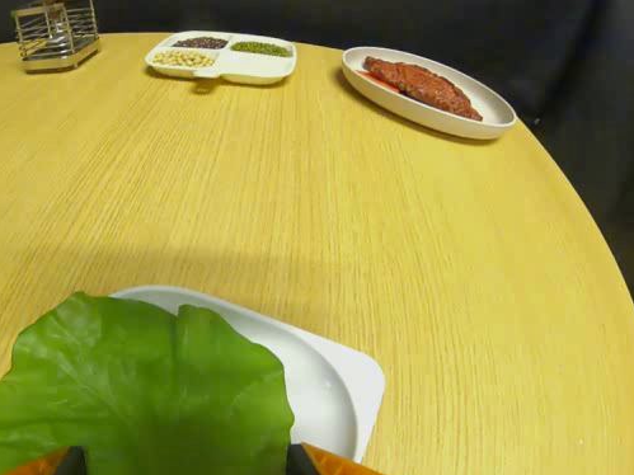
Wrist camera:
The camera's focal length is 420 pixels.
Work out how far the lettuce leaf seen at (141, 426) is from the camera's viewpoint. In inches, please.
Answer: Close to 4.9 inches.
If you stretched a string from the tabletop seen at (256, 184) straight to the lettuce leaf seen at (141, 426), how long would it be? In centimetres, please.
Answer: Roughly 19.9 centimetres in a straight line.
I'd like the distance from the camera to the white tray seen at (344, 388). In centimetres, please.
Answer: Approximately 17.4 centimetres.
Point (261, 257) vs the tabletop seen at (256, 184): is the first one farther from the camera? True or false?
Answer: False
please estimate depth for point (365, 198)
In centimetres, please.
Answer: Its depth is about 29.7 centimetres.
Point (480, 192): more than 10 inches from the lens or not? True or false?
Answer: True
